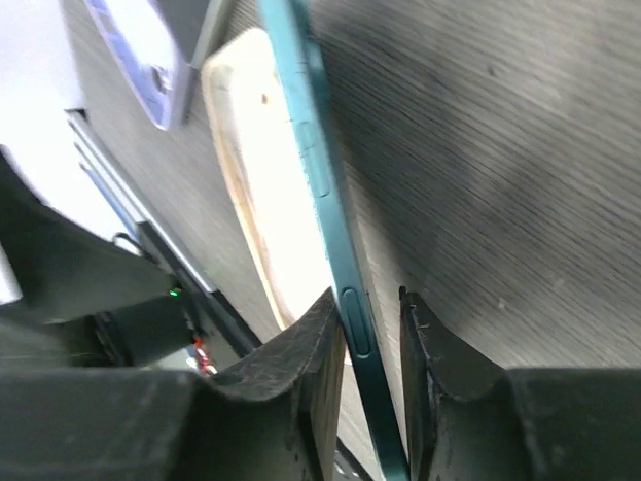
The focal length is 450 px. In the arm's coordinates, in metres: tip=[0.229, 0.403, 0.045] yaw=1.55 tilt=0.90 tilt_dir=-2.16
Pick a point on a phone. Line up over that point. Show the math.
Phone: pixel (304, 124)
Going straight down, the gripper lands at: (428, 271)
Offset right in the picture ≈ -0.003 m
Offset up in the picture ≈ 0.060 m
Picture right, in the arm's axes = (cos(yaw), sin(yaw)) = (cos(1.55), sin(1.55)) = (0.021, 1.000)
Picture up, in the arm's axes = (-sin(yaw), cos(yaw)) = (-1.000, 0.021)
Move = offset right × picture right + offset up × picture up = -0.003 × (0.021, 1.000) + 0.060 × (-1.000, 0.021) = (-0.060, -0.002) m
New position = tip + move = (0.229, 0.403) + (-0.060, -0.002) = (0.169, 0.401) m
Length of the move = √((-0.060)² + (-0.002)²) = 0.060 m
Already lined up (within 0.02 m)? 0.060 ≥ 0.02, so no
